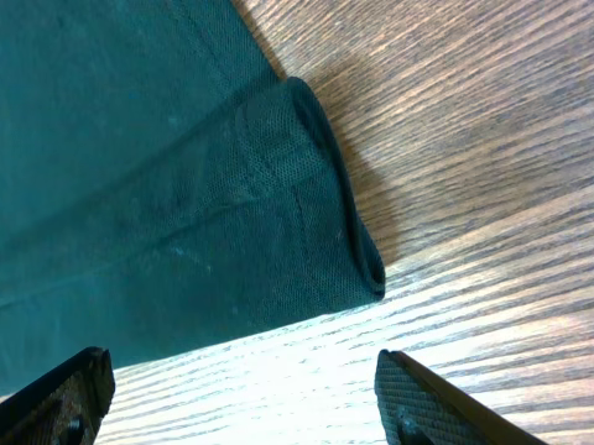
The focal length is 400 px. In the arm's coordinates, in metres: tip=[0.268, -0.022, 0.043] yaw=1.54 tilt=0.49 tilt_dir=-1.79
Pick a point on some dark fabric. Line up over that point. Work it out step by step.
Dark fabric: at (92, 153)
Spot straight below the gripper: (313, 279)
Gap right in the picture ≈ -0.106 m
Gap up in the picture ≈ 0.034 m
Picture right, in the arm's axes = (cos(yaw), sin(yaw)) = (cos(1.54), sin(1.54)) = (0.031, 1.000)
Picture up, in the arm's axes = (-sin(yaw), cos(yaw)) = (-1.000, 0.031)
Move = gap right × picture right + gap up × picture up = -0.106 × (0.031, 1.000) + 0.034 × (-1.000, 0.031) = (-0.037, -0.105) m
New position = tip + move = (0.268, -0.022) + (-0.037, -0.105) = (0.231, -0.127) m
Distance to move = √((-0.037)² + (-0.105)²) = 0.111 m
Already lined up (within 0.02 m)? 0.111 ≥ 0.02, so no
